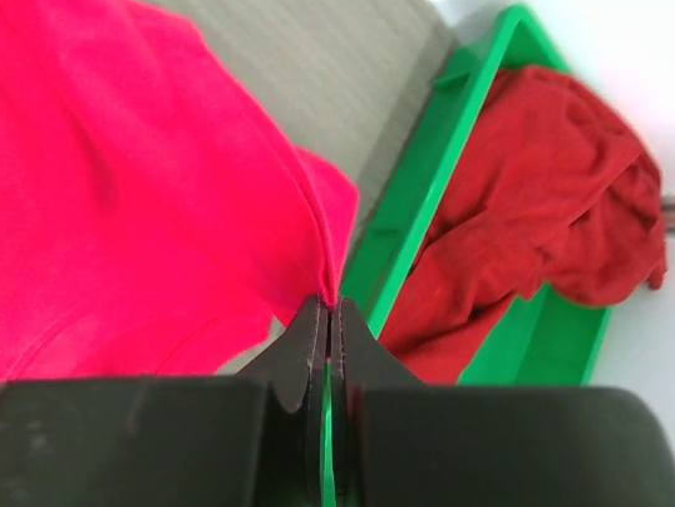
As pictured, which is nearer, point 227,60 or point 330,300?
point 330,300

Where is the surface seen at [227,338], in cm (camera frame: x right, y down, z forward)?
(-6.4, 4.9, 28.6)

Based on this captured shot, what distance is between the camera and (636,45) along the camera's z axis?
1.124ft

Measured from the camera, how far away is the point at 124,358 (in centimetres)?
25.6

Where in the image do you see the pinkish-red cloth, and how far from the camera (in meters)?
[99, 201], 0.244 meters

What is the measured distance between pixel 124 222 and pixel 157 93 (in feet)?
0.23

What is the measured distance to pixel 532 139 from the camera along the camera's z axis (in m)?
0.35

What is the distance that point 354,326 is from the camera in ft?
0.38

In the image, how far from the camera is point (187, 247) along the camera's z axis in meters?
0.27

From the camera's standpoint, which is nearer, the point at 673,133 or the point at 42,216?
the point at 42,216

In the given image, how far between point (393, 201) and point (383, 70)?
96 mm

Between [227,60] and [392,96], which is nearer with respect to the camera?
[227,60]

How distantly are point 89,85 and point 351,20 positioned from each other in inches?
7.30

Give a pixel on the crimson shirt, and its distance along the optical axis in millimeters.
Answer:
[527, 225], 349 millimeters

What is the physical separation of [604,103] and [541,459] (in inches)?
16.85

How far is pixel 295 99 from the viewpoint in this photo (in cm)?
30.9

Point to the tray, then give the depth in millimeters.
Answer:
(438, 148), 317 millimeters

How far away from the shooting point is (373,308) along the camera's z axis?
0.927 feet

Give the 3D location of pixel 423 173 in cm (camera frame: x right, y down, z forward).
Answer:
(5.7, -5.3, 32.6)

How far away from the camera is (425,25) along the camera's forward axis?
37.0cm
